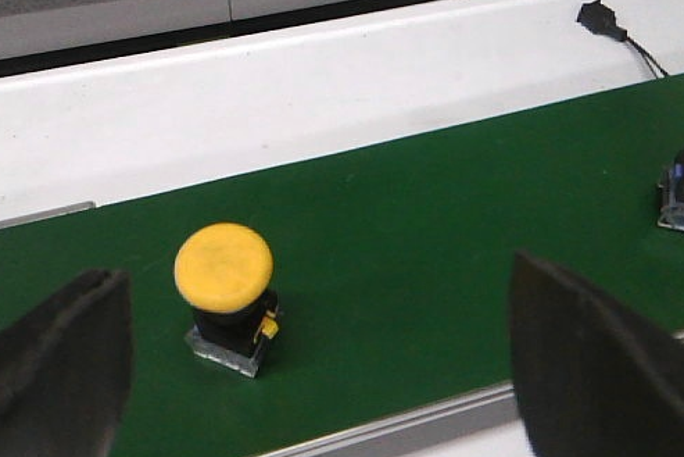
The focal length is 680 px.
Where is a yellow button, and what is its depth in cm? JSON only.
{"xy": [224, 263], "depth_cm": 26.9}
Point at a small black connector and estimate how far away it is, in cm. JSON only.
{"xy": [600, 20], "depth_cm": 53.8}
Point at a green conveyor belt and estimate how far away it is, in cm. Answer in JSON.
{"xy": [393, 238], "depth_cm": 35.5}
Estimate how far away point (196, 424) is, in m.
0.298
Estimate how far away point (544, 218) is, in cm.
36.2
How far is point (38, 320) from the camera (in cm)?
8.6
